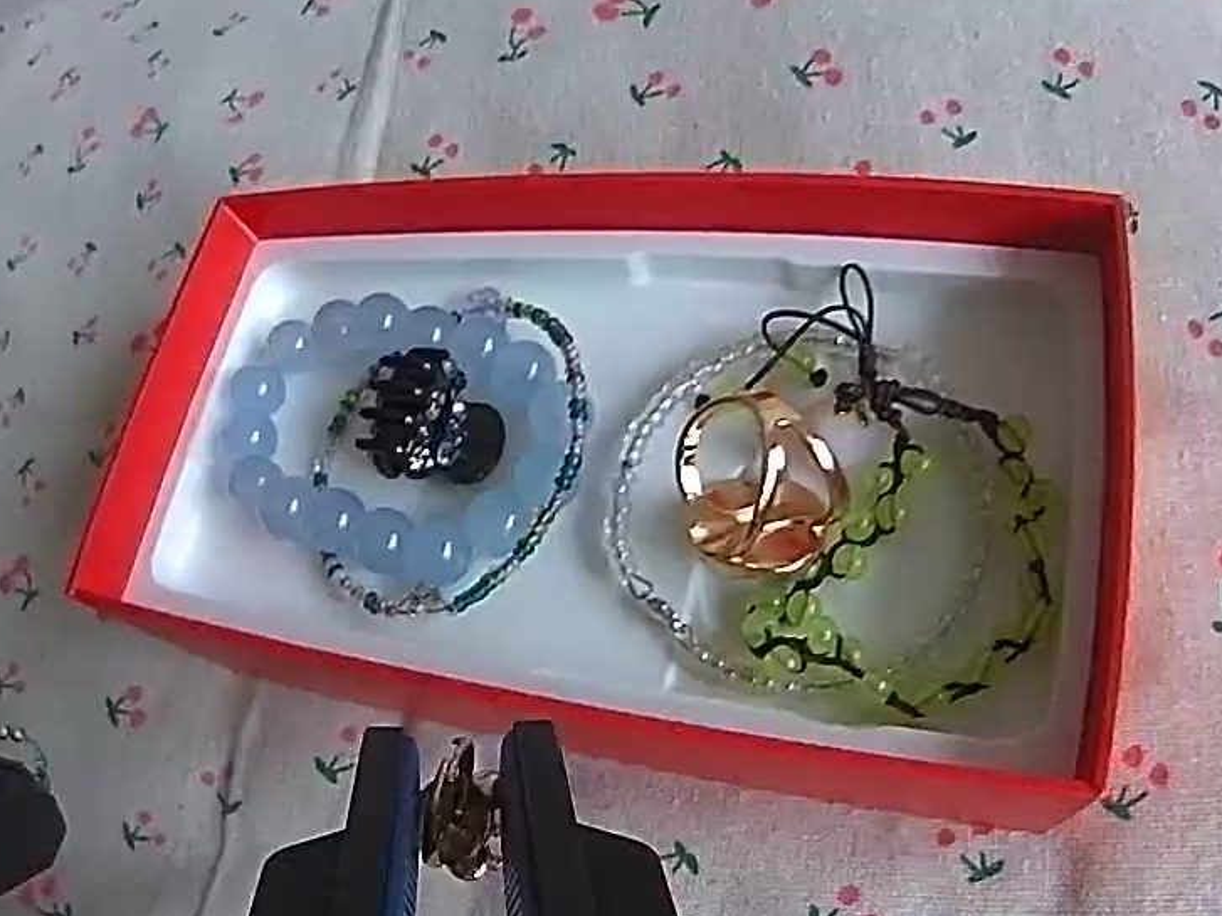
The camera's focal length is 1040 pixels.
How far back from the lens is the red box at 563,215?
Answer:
184 mm
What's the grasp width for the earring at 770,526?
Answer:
26 mm
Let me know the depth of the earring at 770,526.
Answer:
155 mm
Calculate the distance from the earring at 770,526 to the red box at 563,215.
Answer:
69 mm
